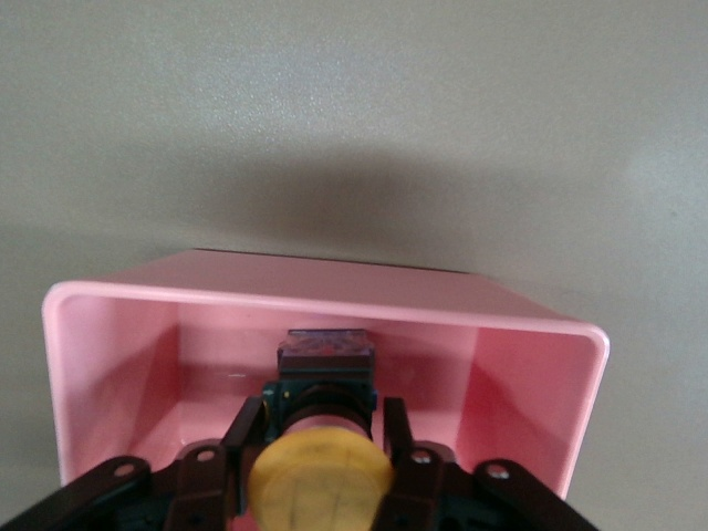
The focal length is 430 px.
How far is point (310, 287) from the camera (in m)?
0.12
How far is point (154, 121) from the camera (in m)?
0.16
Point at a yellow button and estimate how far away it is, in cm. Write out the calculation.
Pixel: (321, 478)
Opposite edges: (249, 479), (392, 479)
Size in the image = 392 - 249 = 143 px
Physical size ≈ 3.6 cm
Distance from the camera = focal length × physical size / size in the image = 430 × 3.6 / 143 = 10.8 cm
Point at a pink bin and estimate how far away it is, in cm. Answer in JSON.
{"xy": [160, 345], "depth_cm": 15.9}
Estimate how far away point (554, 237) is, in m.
0.18
